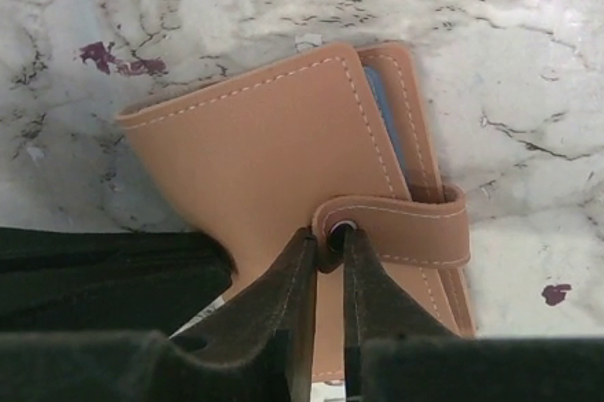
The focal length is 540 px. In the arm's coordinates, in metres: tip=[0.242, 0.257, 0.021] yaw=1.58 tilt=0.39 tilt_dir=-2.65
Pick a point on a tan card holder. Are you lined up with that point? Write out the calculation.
Tan card holder: at (269, 151)
Going straight down, the gripper lands at: (333, 243)
Offset right in the image ≈ -0.017 m
Offset up in the image ≈ 0.026 m
Image right, in the arm's axes = (cos(yaw), sin(yaw)) = (cos(1.58), sin(1.58)) = (-0.009, 1.000)
Image up, in the arm's axes = (-sin(yaw), cos(yaw)) = (-1.000, -0.009)
Move = offset right * image right + offset up * image up = -0.017 * (-0.009, 1.000) + 0.026 * (-1.000, -0.009) = (-0.026, -0.017) m
New position = tip + move = (0.242, 0.257) + (-0.026, -0.017) = (0.216, 0.240) m
Distance to move = sqrt((-0.026)^2 + (-0.017)^2) = 0.031 m
Lined up (within 0.02 m)? 0.031 >= 0.02, so no
